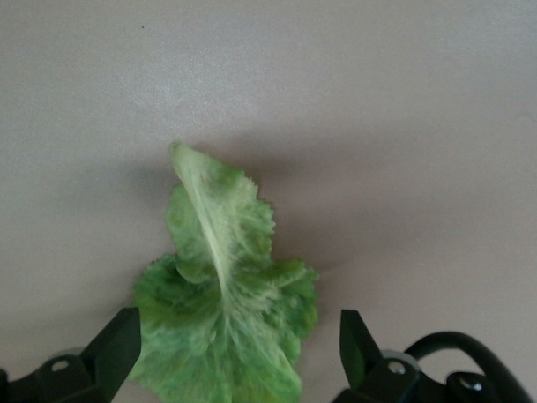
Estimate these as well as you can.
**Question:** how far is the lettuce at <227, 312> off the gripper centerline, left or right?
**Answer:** Left 12 millimeters.

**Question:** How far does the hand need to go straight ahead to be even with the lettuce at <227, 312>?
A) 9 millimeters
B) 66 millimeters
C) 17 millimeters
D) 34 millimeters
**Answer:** D

